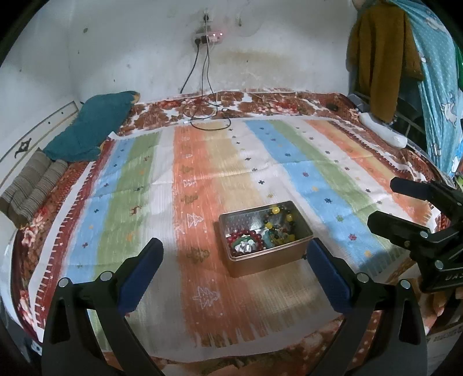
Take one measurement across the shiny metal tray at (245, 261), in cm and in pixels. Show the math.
Physical span ≈ 11.1 cm
Opposite edges: (259, 206), (274, 267)
Span in pixels = √((274 - 259)² + (267 - 206)²) = 63 px
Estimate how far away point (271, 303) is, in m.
0.232
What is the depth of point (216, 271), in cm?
27.9
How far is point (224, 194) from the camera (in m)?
0.430
